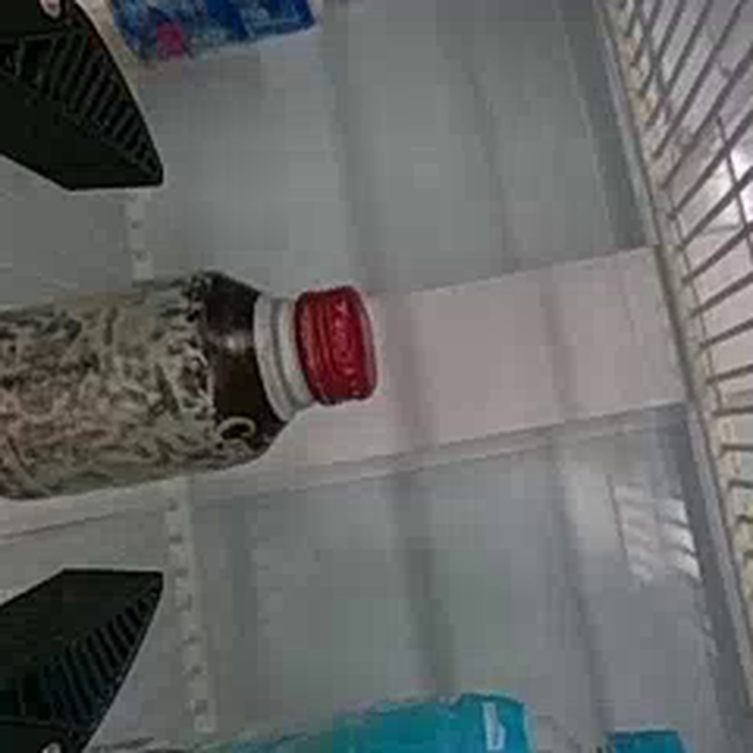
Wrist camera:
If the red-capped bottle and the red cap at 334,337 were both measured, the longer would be the red-capped bottle.
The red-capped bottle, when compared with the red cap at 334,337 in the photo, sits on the left.
